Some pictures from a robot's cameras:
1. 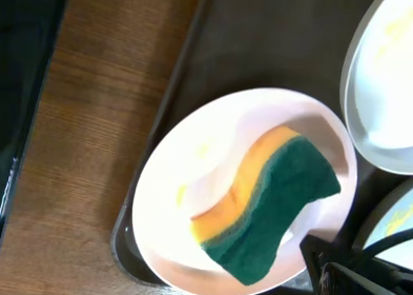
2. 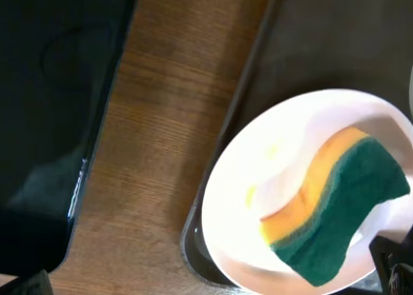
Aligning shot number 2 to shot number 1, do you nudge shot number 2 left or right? left
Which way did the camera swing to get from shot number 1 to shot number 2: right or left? left
